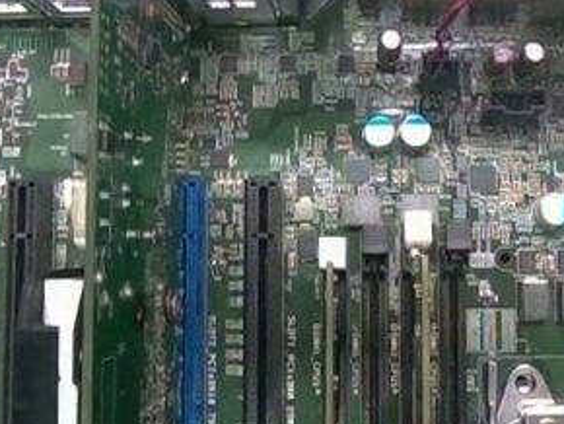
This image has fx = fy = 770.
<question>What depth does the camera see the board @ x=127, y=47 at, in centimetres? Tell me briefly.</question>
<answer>15.4 cm from the camera.</answer>
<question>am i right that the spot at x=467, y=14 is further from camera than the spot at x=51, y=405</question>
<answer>yes</answer>
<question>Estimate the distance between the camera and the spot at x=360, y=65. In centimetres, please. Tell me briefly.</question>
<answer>Looks like 20.7 cm.</answer>
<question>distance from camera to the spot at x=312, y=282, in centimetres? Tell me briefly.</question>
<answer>Roughly 20.4 cm from the viewpoint.</answer>
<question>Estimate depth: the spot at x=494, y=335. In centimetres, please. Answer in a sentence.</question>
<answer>The depth is 19.7 cm.</answer>
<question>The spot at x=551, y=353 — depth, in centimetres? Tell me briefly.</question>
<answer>19.5 cm.</answer>
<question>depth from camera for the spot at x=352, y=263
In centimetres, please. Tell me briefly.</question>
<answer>Maybe 20.0 cm.</answer>
